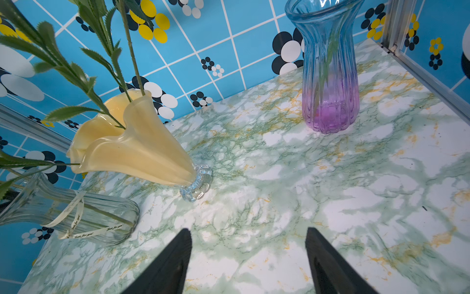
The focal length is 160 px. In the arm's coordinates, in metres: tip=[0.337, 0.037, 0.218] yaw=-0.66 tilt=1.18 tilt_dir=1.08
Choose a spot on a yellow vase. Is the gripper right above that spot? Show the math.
Yellow vase: at (141, 151)
Spot straight below the gripper: (296, 268)
Offset right in the picture ≈ -0.180 m
Offset up in the picture ≈ 0.125 m
Picture right, in the arm's axes = (cos(yaw), sin(yaw)) = (cos(-0.66), sin(-0.66)) = (0.790, -0.613)
Picture up, in the arm's axes = (-sin(yaw), cos(yaw)) = (0.613, 0.790)
Move = offset right * picture right + offset up * picture up = -0.180 * (0.790, -0.613) + 0.125 * (0.613, 0.790) = (-0.066, 0.209) m
Goal = tip + move = (0.337, 0.037) + (-0.066, 0.209) = (0.271, 0.246) m
Distance to move = sqrt((-0.066)^2 + 0.209^2) = 0.219 m
Lined up (within 0.02 m)? 0.219 >= 0.02, so no
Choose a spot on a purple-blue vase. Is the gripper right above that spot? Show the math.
Purple-blue vase: at (323, 19)
Spot straight below the gripper: (296, 268)
Offset right in the picture ≈ 0.103 m
Offset up in the picture ≈ 0.221 m
Picture right, in the arm's axes = (cos(yaw), sin(yaw)) = (cos(-0.66), sin(-0.66)) = (0.790, -0.613)
Picture up, in the arm's axes = (-sin(yaw), cos(yaw)) = (0.613, 0.790)
Move = offset right * picture right + offset up * picture up = 0.103 * (0.790, -0.613) + 0.221 * (0.613, 0.790) = (0.217, 0.111) m
Goal = tip + move = (0.337, 0.037) + (0.217, 0.111) = (0.554, 0.148) m
Distance to move = sqrt(0.217^2 + 0.111^2) = 0.244 m
Lined up (within 0.02 m)? 0.244 >= 0.02, so no
